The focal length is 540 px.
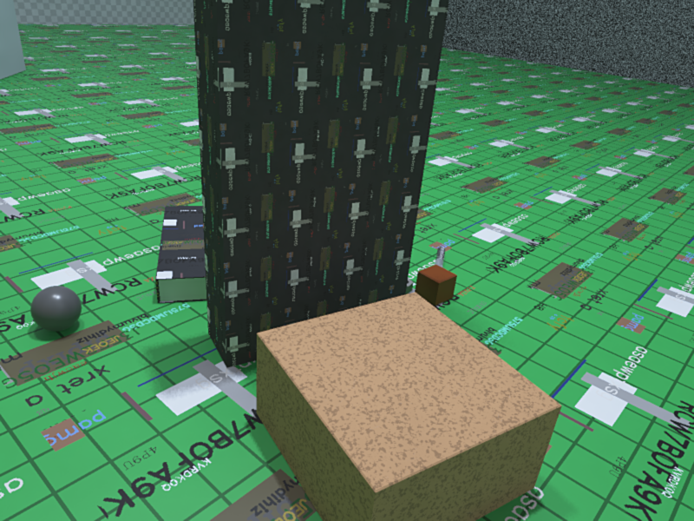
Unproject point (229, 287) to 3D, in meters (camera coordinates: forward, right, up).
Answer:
(0.421, -0.091, -0.021)

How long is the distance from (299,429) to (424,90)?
27.1cm

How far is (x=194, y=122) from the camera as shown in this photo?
3.824ft

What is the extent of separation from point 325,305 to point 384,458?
0.673ft

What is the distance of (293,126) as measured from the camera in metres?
0.388

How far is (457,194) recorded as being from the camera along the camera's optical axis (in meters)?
0.891

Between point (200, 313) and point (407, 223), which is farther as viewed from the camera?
point (200, 313)

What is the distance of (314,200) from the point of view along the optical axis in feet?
1.389

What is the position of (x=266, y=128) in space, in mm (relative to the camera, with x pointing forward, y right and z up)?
(379, -56, 92)

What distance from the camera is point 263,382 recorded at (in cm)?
38.4

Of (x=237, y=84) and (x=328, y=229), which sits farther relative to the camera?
(x=328, y=229)

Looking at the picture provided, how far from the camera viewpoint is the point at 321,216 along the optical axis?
43.3 cm

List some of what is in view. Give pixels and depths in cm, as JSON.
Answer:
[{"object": "box", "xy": [400, 414], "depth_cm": 31.6}, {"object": "ball", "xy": [55, 308], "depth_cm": 46.0}, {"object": "block", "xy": [435, 284], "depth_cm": 56.0}]

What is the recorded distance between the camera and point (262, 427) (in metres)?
0.398

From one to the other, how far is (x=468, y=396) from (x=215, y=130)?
0.242 m

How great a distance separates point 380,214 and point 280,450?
20.5cm

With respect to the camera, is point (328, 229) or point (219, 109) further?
point (328, 229)

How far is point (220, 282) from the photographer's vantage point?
42.6 centimetres
